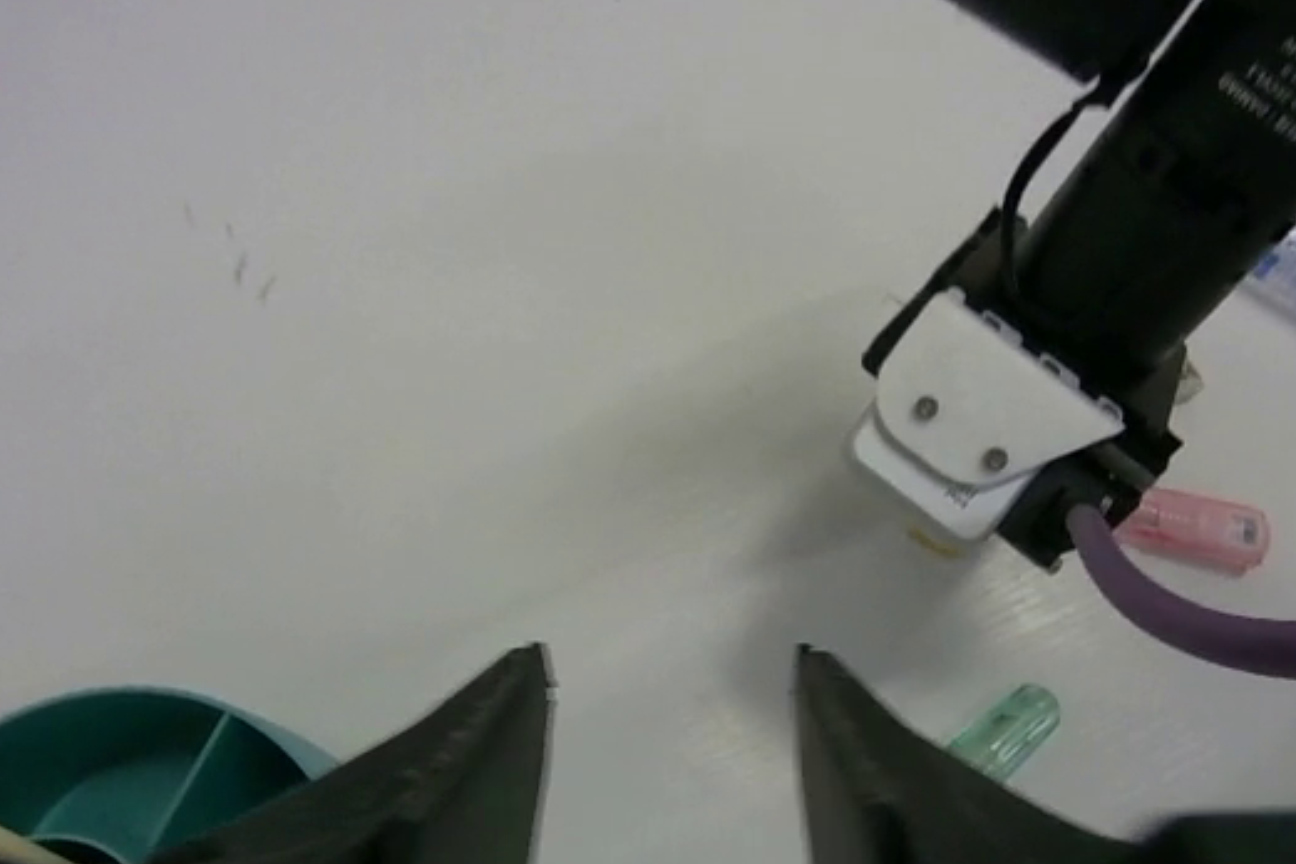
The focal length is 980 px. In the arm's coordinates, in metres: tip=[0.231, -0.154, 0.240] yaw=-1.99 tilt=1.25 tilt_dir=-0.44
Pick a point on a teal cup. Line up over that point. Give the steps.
Teal cup: at (108, 746)
Spot straight below the gripper: (659, 833)
Gap right in the picture ≈ -0.181 m
Gap up in the picture ≈ 0.021 m
Picture right, in the arm's axes = (cos(yaw), sin(yaw)) = (cos(-1.99), sin(-1.99)) = (-0.407, -0.913)
Picture up, in the arm's axes = (-sin(yaw), cos(yaw)) = (0.913, -0.407)
Move = gap right × picture right + gap up × picture up = -0.181 × (-0.407, -0.913) + 0.021 × (0.913, -0.407) = (0.093, 0.157) m
Goal = tip + move = (0.231, -0.154) + (0.093, 0.157) = (0.324, 0.003) m
Distance to move = √(0.093² + 0.157²) = 0.182 m
Lined up before the move (within 0.02 m)? 0.182 ≥ 0.02, so no
